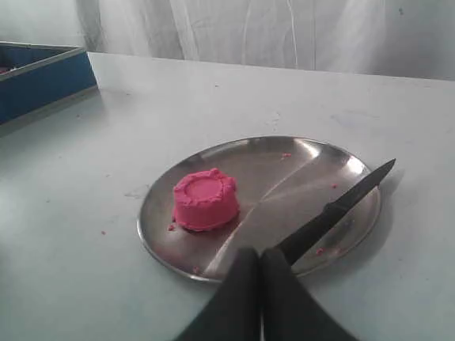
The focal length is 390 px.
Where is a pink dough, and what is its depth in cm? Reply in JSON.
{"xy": [206, 199], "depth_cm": 40.9}
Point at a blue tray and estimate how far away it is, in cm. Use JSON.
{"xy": [39, 75], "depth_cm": 81.7}
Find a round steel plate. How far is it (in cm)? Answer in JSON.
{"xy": [261, 163], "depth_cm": 52.8}
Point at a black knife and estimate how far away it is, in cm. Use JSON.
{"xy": [332, 213], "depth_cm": 40.0}
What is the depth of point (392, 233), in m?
0.40
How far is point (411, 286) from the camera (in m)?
0.34
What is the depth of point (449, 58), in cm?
72.7
